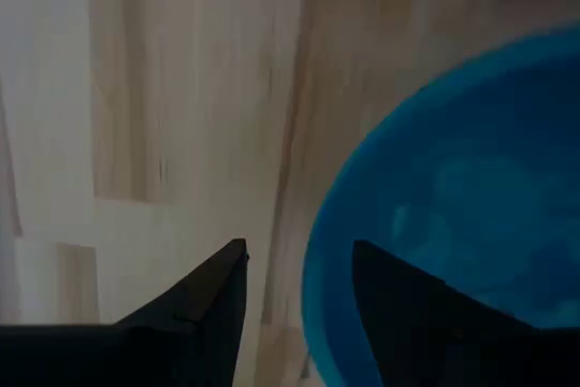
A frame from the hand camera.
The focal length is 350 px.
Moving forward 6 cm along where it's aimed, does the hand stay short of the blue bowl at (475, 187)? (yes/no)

no

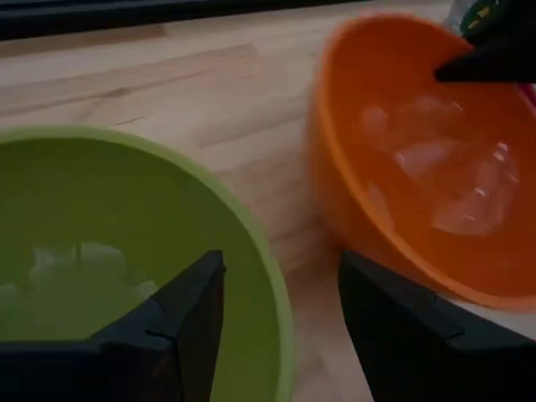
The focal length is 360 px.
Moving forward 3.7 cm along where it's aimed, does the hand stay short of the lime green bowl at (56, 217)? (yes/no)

yes

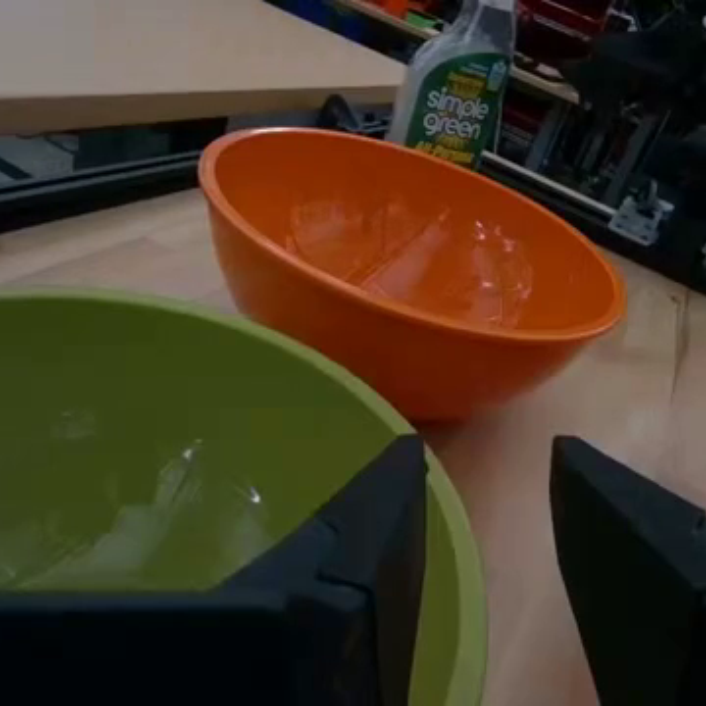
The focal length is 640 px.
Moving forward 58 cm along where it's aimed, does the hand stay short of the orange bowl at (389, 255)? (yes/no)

no

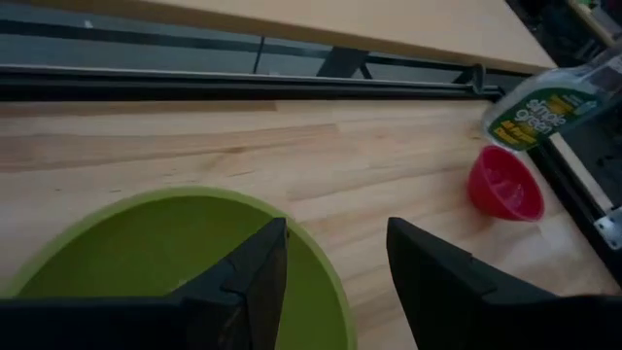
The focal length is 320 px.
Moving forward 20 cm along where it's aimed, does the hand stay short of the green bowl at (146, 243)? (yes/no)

no

